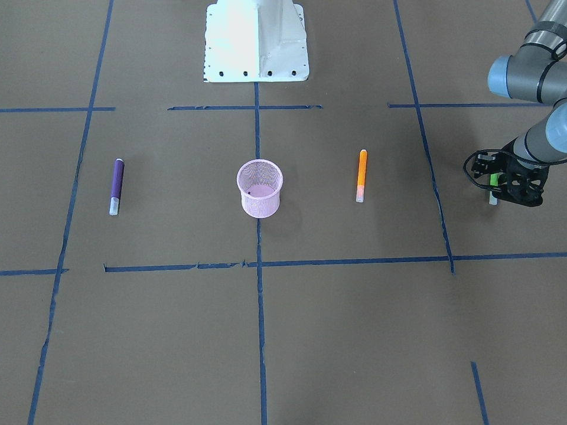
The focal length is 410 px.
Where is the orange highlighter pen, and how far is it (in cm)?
(362, 176), 92.1 cm
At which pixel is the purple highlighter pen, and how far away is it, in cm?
(119, 169), 90.1 cm
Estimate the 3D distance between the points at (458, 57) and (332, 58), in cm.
33.8
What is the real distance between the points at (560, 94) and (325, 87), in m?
0.510
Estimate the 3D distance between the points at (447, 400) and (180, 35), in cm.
105.1
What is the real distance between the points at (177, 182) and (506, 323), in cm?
74.2
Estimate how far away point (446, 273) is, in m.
0.846
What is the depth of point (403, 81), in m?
1.056
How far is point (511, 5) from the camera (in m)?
1.188
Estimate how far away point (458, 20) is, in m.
1.146
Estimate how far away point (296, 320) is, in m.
0.789
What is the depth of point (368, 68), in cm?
106.5
